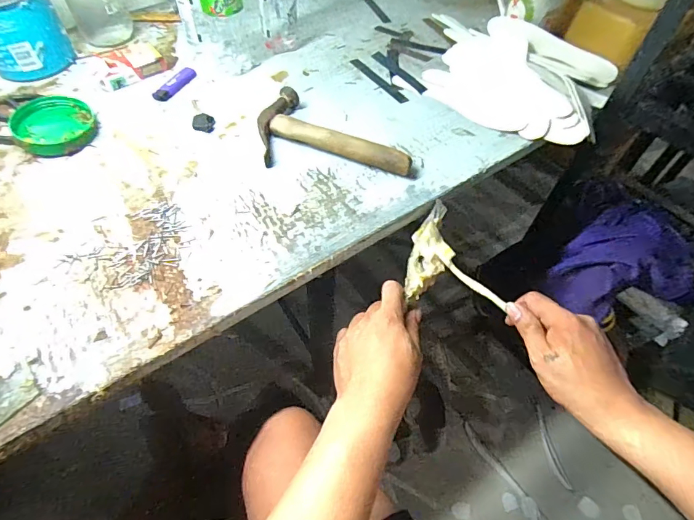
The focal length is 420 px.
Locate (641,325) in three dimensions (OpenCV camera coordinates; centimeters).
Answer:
(47.6, 10.5, 71.3)

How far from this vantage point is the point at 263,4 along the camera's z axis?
1.991ft

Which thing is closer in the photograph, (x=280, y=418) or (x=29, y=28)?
(x=280, y=418)

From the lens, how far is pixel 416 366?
40.4 cm

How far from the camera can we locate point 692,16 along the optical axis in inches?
23.32

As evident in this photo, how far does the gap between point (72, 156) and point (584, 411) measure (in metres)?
0.621

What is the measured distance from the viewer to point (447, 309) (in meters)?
1.134

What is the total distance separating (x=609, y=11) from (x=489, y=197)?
770mm

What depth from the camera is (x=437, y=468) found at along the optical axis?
35.51 inches

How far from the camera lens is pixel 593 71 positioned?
2.043 ft

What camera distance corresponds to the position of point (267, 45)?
0.657 m

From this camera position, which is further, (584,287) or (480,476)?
(480,476)

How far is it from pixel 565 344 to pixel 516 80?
394 mm

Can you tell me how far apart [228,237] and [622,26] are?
637mm

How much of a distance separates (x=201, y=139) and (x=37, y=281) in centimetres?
25.1

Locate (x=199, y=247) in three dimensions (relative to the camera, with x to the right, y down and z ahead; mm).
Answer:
(-160, -14, 445)

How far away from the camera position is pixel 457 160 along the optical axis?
534mm

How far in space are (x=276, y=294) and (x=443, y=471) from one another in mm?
682

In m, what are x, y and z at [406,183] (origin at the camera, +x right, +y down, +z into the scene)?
(0.070, -0.094, 0.509)

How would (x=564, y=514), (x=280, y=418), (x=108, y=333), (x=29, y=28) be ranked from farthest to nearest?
(x=564, y=514)
(x=29, y=28)
(x=280, y=418)
(x=108, y=333)

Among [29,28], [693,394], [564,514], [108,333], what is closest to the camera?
[108,333]

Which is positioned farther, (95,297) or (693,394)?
(693,394)

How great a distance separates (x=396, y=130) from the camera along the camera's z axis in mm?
563
